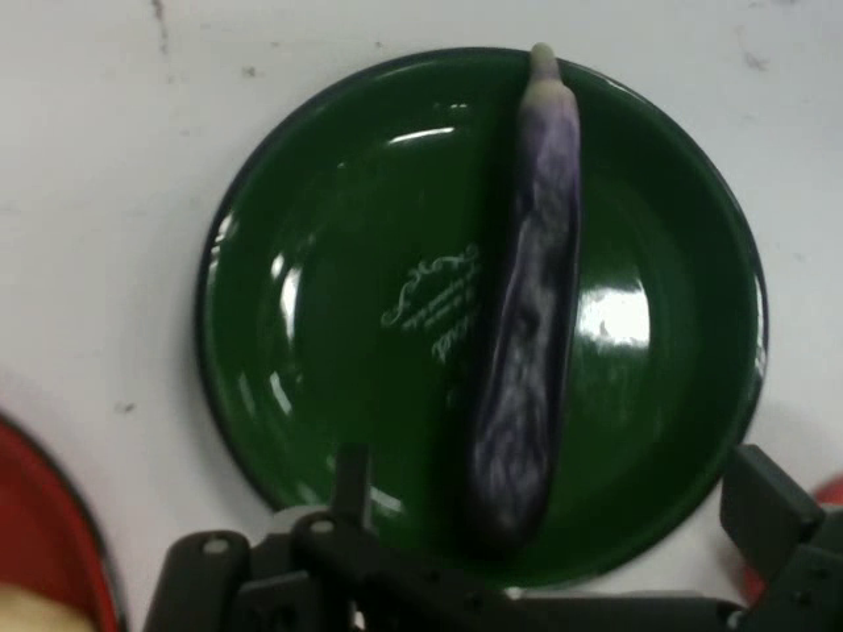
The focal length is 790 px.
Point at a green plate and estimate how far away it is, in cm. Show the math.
Location: (328, 303)
Edge pixels: (216, 215), (757, 399)
Span in the image = sqrt((757 - 216)^2 + (399 - 215)^2) = 571 px
True span: about 23.3 cm
Distance = focal length * true span / span in the image = 790 * 23.3 / 571 = 32.2 cm
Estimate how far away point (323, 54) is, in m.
0.387
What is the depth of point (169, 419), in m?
0.332
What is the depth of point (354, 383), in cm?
33.9
